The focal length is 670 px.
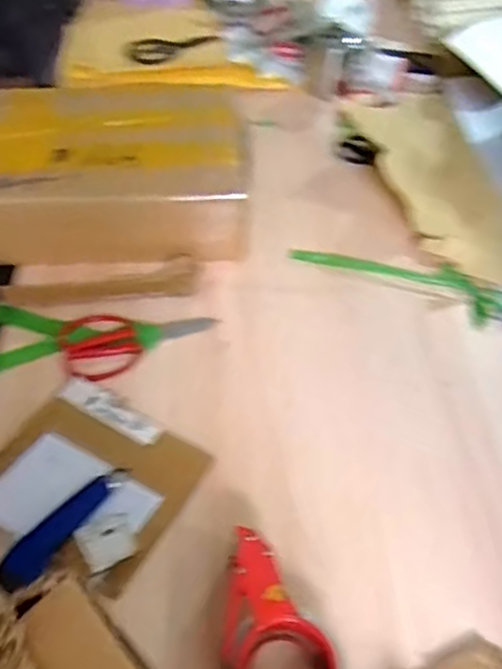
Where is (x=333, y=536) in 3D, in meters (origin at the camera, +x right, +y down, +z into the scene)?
(0.079, 0.194, 0.629)

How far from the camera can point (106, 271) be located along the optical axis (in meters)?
0.859

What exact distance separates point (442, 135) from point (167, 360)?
645 millimetres

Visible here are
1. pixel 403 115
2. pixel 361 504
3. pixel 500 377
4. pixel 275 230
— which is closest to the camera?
pixel 361 504

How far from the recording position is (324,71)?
1.153m

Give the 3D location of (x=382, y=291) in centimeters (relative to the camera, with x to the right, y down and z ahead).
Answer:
(16.7, -5.3, 86.1)

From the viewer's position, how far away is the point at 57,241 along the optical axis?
0.842 m

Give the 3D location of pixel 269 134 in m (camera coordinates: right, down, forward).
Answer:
(0.030, -0.325, 1.124)

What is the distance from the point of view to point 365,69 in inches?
46.11

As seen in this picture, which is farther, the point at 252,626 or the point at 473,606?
the point at 473,606

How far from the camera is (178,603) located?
60.2cm

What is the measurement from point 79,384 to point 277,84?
69.7 cm

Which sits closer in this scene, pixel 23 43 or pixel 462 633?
pixel 462 633

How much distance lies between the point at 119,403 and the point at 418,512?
332 mm

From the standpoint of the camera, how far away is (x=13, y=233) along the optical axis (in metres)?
0.815

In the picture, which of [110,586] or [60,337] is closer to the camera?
[110,586]

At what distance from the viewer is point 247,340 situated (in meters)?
0.783

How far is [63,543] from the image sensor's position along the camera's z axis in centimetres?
59.5

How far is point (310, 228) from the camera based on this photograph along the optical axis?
0.956 meters

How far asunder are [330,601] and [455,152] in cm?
79.2

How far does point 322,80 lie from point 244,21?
21.7 centimetres

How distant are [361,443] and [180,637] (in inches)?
10.41

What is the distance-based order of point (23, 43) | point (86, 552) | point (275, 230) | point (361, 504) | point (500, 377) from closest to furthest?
1. point (86, 552)
2. point (361, 504)
3. point (500, 377)
4. point (275, 230)
5. point (23, 43)
